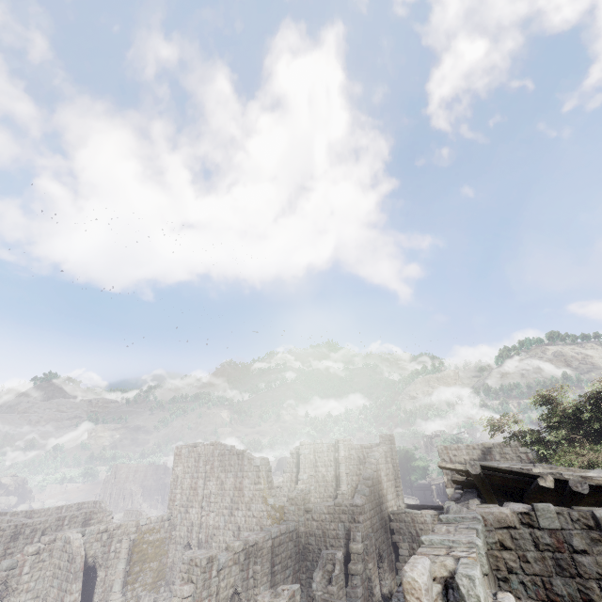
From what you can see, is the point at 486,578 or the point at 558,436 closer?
the point at 486,578

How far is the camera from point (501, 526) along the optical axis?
7070 millimetres

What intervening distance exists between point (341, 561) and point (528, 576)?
1329 centimetres

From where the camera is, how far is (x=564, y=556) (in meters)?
6.50

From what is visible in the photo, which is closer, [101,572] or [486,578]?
[486,578]

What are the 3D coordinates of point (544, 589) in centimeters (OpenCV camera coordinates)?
(521, 618, 645)

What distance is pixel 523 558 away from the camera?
22.2 feet

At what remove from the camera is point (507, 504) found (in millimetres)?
7461

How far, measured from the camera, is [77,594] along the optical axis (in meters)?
19.3

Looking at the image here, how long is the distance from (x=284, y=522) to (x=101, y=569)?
14.9 metres

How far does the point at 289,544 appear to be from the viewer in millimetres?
21125

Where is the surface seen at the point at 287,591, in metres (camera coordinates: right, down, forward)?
(-0.59, 12.56, 13.03)

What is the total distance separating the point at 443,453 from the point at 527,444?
6857 mm

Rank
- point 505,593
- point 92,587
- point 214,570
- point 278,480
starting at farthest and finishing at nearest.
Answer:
point 278,480 > point 92,587 > point 214,570 > point 505,593

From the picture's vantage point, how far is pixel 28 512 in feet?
99.7

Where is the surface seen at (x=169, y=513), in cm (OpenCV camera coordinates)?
(-1281, 2070, 2938)

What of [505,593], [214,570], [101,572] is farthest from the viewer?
[101,572]

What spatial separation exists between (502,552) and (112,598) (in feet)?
98.1

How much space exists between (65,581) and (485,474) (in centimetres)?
2688

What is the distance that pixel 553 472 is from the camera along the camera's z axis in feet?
39.1

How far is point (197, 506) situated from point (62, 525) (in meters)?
10.6

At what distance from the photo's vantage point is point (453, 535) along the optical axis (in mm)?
4949

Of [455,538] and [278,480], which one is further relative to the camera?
[278,480]
